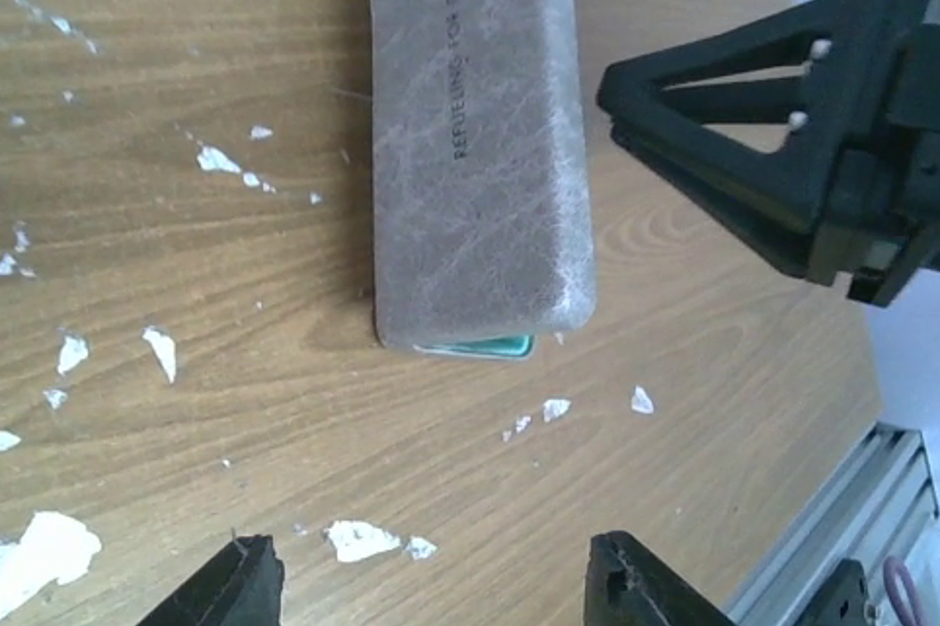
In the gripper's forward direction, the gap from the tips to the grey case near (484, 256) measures 12.1 centimeters.
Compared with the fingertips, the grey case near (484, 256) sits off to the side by 1.4 centimeters to the right.
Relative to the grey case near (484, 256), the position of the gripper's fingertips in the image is lower.
